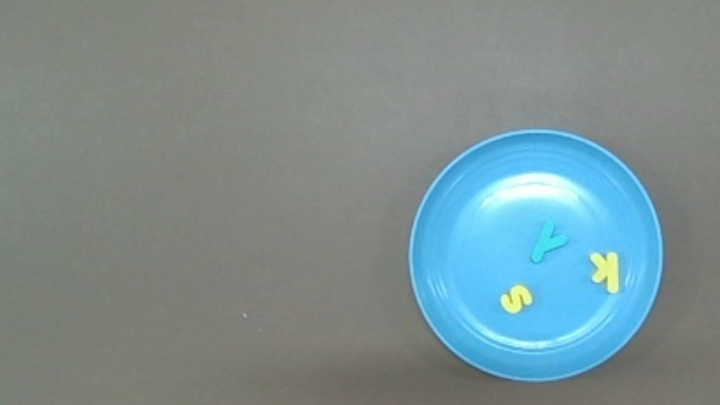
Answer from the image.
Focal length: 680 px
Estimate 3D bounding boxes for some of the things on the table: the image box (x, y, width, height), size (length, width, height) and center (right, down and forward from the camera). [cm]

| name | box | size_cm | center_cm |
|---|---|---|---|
| blue plate | [410, 130, 252, 250] | [19.2, 19.2, 2.2] | [13.8, 4.3, 52.9] |

